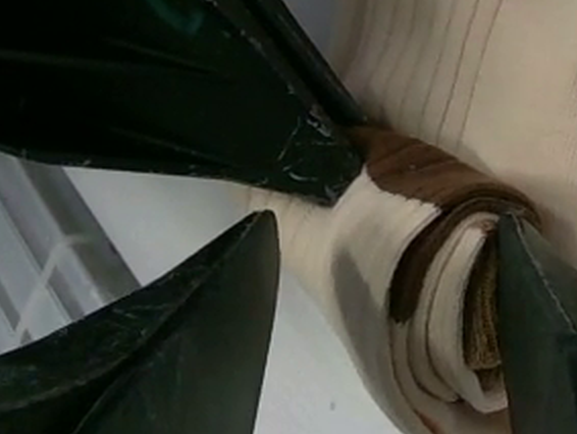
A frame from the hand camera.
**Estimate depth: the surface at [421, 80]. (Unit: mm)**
185 mm.

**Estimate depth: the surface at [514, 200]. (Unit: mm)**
161 mm.

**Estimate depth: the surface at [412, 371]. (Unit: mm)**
160 mm.

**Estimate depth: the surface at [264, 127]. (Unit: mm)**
173 mm.

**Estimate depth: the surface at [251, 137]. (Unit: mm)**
175 mm.

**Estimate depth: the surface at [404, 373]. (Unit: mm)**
161 mm.

